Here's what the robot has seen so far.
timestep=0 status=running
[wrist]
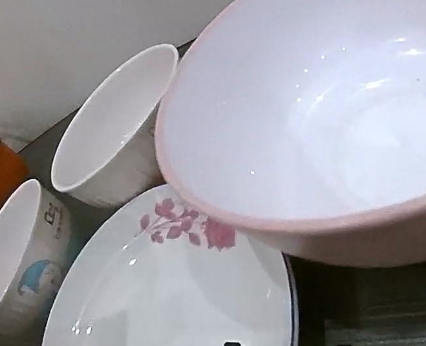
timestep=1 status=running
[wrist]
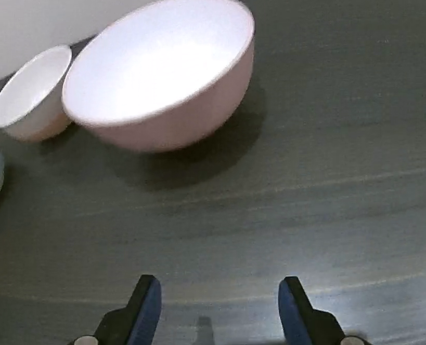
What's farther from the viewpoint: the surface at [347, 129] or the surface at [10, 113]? surface at [10, 113]
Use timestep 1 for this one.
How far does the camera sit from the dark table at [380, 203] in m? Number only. 0.19
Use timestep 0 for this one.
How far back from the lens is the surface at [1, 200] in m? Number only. 0.46
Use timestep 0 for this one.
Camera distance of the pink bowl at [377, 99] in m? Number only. 0.17
